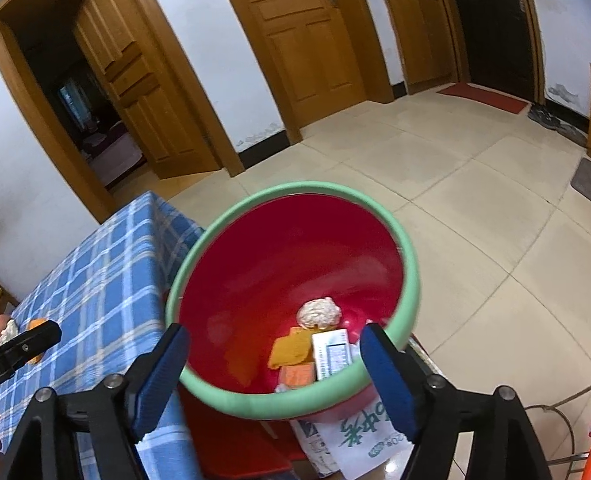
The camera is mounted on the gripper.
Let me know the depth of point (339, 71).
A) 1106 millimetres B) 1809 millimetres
B)
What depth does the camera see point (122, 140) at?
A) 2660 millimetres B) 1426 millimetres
A)
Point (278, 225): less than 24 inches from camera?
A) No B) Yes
B)
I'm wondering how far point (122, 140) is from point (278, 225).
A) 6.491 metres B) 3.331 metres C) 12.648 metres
B)
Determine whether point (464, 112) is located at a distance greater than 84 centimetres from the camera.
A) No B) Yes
B)
